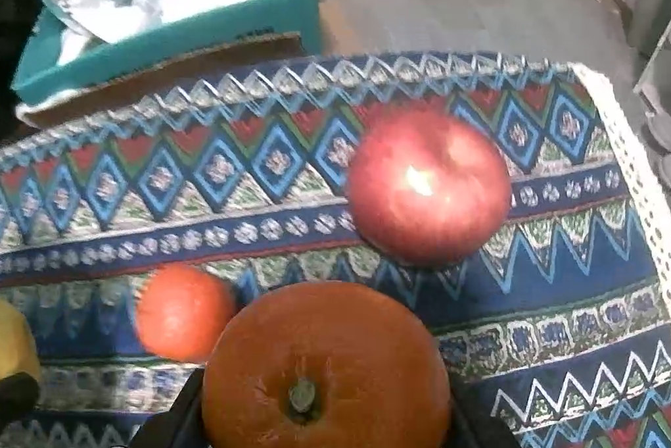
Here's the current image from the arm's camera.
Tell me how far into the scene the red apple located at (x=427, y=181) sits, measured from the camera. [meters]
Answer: I'd say 0.148 meters.
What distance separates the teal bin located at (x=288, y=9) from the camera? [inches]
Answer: Roughly 13.4 inches.
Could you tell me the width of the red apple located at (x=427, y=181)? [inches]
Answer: Probably around 2.6 inches.
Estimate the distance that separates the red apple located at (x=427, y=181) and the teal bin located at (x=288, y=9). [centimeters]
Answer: Estimated: 30.7 centimeters.
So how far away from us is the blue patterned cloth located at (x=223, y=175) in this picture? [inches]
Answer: It's about 8.9 inches away.
